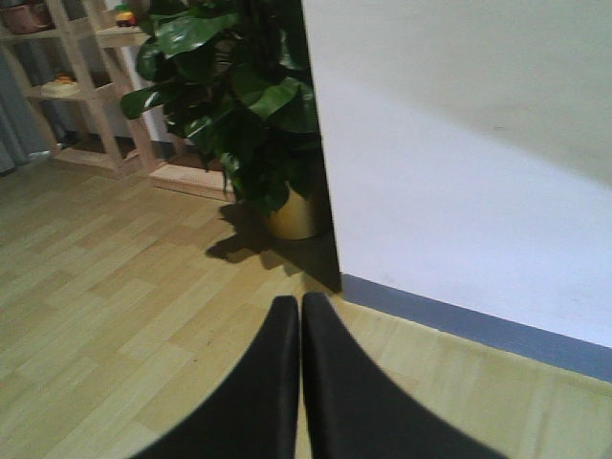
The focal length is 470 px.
Query: Which has the lower depth value, point <360, 89> or point <462, 314>? Answer in a sentence.
Result: Point <360, 89> is closer to the camera.
Query: Need to know the nearer one: point <518, 310> or point <384, 384>. Answer in a sentence.
Result: Point <384, 384> is nearer.
Query: I want the one farther from the camera, point <321, 280> or point <468, 390>. Answer in a sentence.
Result: My answer is point <321, 280>.
Query: Say the depth of point <451, 161>. Tell me briefly.
Result: Roughly 105.7 cm.
Query: Quick check: how far is point <462, 314> from point <321, 280>? Tell me briefly.
Result: Looks like 49.8 cm.
Query: How far do you reckon point <518, 310> is from point <384, 384>? Tell me briefly.
Result: About 123.3 cm apart.
Query: How far off is point <360, 89> from point <468, 390>? Tell me briefly.
Result: Approximately 77.5 cm.
